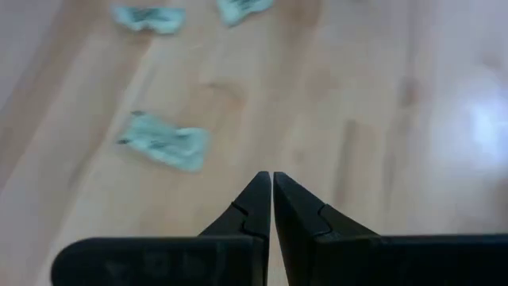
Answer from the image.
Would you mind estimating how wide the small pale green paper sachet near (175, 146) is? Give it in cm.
3 cm.
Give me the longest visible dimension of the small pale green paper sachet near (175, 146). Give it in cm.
6 cm.
